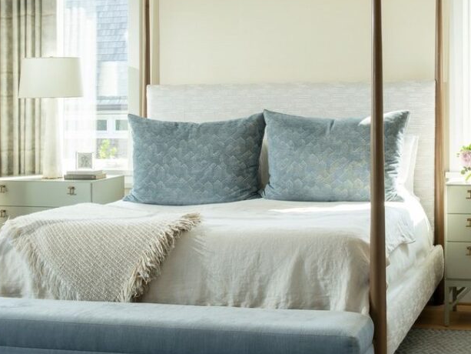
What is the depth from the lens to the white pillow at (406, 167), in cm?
477.3
